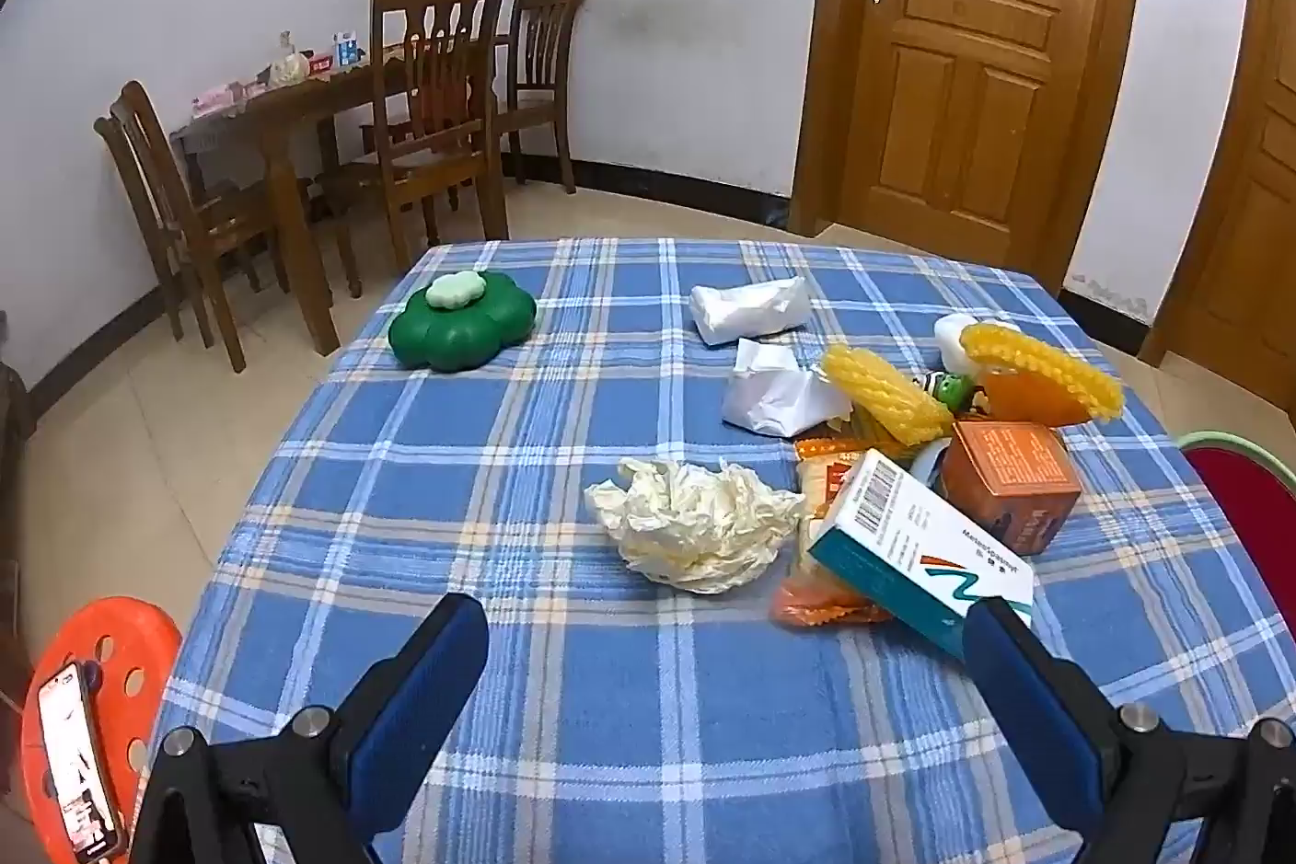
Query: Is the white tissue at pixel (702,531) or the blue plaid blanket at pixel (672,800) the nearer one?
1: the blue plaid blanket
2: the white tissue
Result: 1
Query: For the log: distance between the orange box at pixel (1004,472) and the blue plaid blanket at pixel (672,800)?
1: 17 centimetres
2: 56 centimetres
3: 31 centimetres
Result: 1
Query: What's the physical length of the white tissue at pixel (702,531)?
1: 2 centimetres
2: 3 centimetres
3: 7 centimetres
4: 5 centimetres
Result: 3
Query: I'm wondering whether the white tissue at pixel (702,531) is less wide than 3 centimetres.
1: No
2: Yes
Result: 1
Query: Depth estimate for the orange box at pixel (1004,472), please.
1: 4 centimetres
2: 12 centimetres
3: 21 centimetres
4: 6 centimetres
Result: 3
